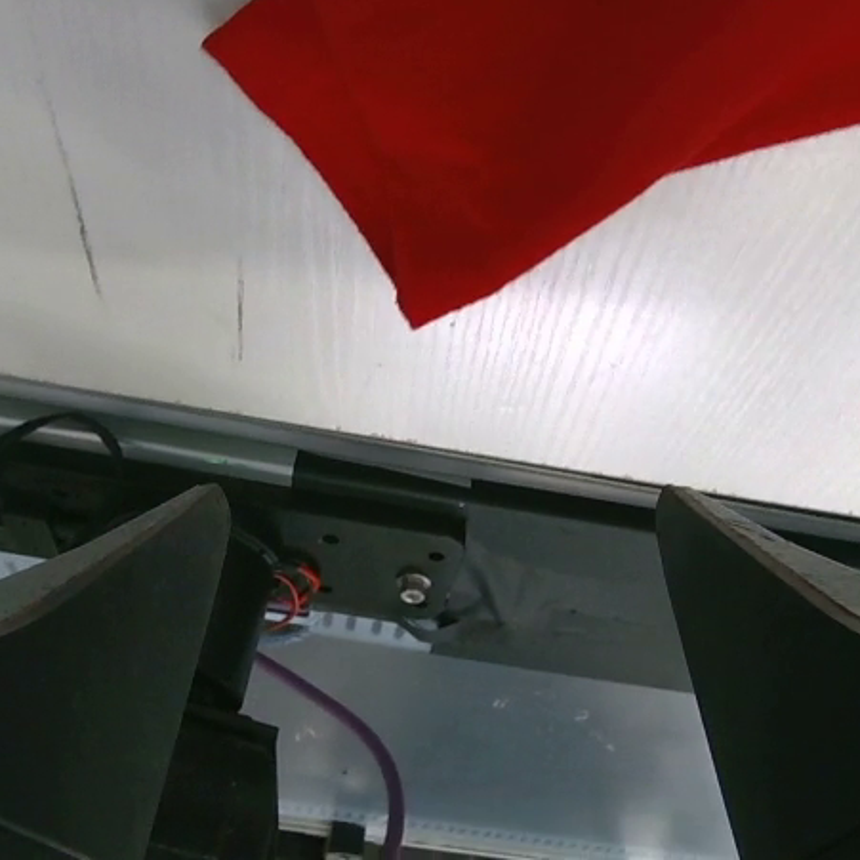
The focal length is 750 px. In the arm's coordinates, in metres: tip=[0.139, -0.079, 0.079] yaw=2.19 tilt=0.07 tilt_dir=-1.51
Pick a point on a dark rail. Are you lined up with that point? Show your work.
Dark rail: pixel (405, 534)
Where the gripper would land: (447, 277)
Error right in the image ≈ -0.016 m
Error up in the image ≈ -0.119 m
Image right, in the arm's axes = (cos(yaw), sin(yaw)) = (cos(2.19), sin(2.19)) = (-0.580, 0.814)
Image up, in the arm's axes = (-sin(yaw), cos(yaw)) = (-0.814, -0.580)
Move = error right × image right + error up × image up = -0.016 × (-0.580, 0.814) + (-0.119) × (-0.814, -0.580) = (0.106, 0.056) m
Target = tip + move = (0.139, -0.079) + (0.106, 0.056) = (0.245, -0.023) m
Distance to move = √(0.106² + 0.056²) = 0.120 m
Lined up (within 0.02 m)? 0.120 ≥ 0.02, so no
